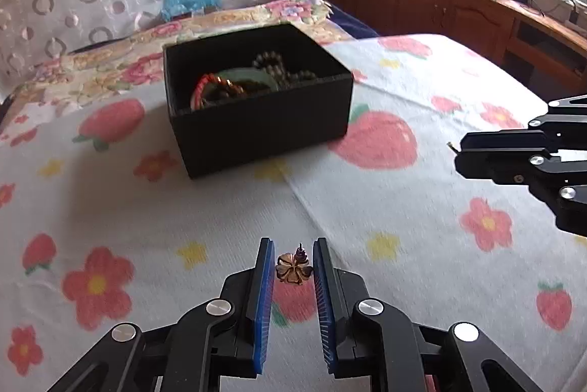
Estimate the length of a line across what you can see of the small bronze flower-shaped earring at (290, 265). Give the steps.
Physical size ~ 1.5 cm
Edge pixels: (284, 254), (302, 284)
Size in the image = sqrt((302 - 284)**2 + (284 - 254)**2) = 35 px
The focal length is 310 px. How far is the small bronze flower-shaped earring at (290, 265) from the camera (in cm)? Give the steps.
Distance = focal length * physical size / size in the image = 310 * 1.5 / 35 = 13.3 cm
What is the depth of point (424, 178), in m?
0.217
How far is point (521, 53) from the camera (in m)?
0.970
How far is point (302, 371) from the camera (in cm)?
12.8
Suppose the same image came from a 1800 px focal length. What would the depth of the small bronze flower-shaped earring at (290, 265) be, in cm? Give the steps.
Distance = focal length * physical size / size in the image = 1800 * 1.5 / 35 = 77.1 cm
